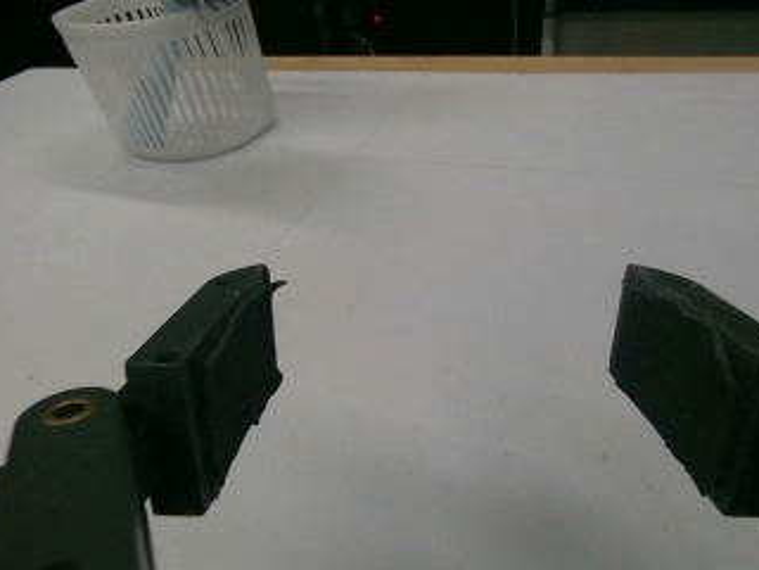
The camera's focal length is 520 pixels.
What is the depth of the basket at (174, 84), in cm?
33.8
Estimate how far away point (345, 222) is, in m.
0.283
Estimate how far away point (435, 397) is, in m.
0.190
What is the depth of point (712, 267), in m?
0.224
